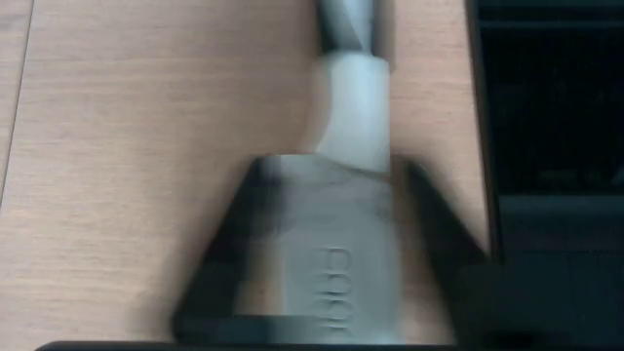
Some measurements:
Point <163, 254> sits 0.143 m from the camera.
The camera depth at point <93, 275> is 0.143 m.
The image puts point <143, 291> at a depth of 0.143 m.
In this image, the depth of point <115, 323> is roughly 0.142 m.
The camera depth at point <91, 317> is 0.142 m.
The straight-line distance between point <94, 307> and point <163, 254> is 0.039 m.
Straight-line distance, point <93, 275> to point <91, 317>: 0.019 m.
distance from point <143, 291> to point <91, 173> is roughly 0.059 m
